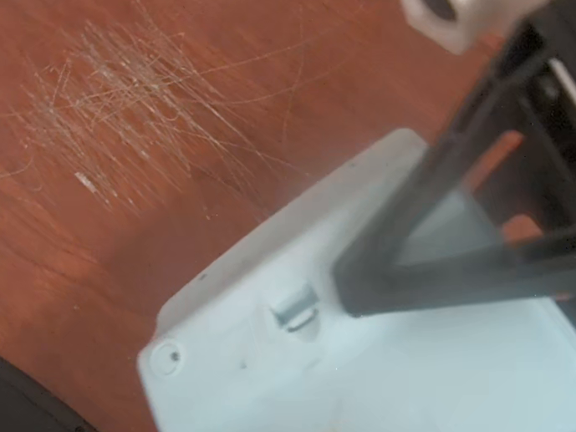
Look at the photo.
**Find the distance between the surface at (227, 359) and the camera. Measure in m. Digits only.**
0.162

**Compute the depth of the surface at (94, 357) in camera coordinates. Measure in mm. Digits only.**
278

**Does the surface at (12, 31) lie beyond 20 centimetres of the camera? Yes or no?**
Yes

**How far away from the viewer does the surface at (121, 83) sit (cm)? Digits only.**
37.3

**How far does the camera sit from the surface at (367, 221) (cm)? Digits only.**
16.0

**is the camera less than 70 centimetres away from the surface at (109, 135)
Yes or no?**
Yes

